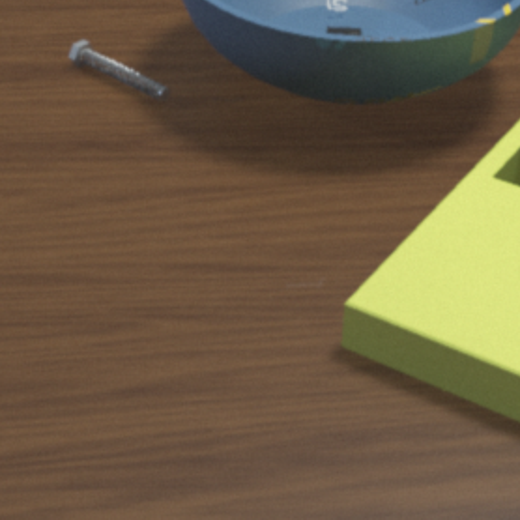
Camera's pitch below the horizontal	37°
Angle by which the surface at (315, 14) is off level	2°
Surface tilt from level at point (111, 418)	0°
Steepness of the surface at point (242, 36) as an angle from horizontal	81°
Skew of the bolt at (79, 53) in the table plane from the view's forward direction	50°
